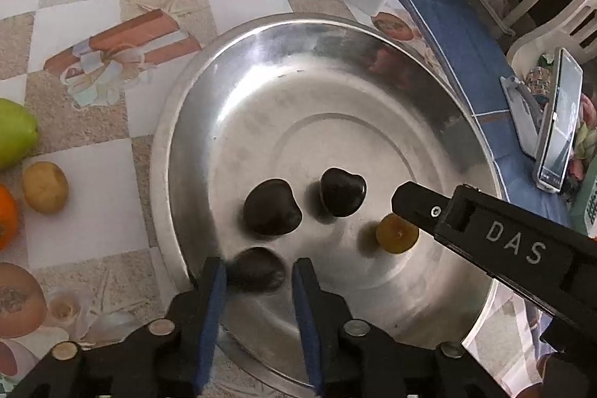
Next, the distance between the small dark round fruit located at <271, 210> and the steel bowl located at <289, 96>. Answer in inches. Leave out the unit. -> 3.4
Quick one: depth of the small dark round fruit located at <271, 210>? Answer in inches. Leave out the unit. -> 6.2
What's the minimum gripper opening that fits around the small dark round fruit located at <271, 210>? Answer in inches. Leave out the unit. -> 1.1
